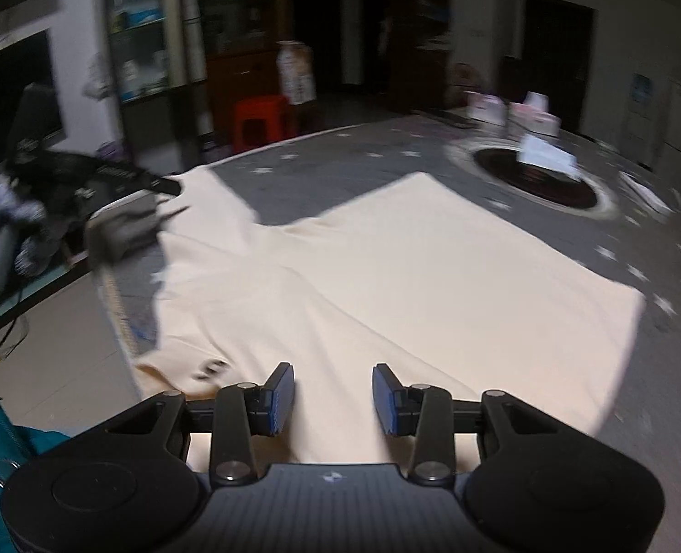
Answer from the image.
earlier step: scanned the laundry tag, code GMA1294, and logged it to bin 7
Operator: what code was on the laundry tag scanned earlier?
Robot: GMA1294
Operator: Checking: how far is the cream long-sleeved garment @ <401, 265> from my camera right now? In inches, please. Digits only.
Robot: 10.2
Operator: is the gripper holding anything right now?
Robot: no, its jaws are open and there's nothing gripped between them.
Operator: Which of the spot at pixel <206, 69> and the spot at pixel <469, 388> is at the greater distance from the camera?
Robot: spot at pixel <206, 69>
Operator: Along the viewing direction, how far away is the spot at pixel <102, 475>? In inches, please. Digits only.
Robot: 1.7
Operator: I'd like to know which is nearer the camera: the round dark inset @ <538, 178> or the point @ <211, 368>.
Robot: point @ <211, 368>
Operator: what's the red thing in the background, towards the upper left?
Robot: a red plastic stool
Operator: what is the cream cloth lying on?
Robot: it's lying on the dark grey table with the star pattern.
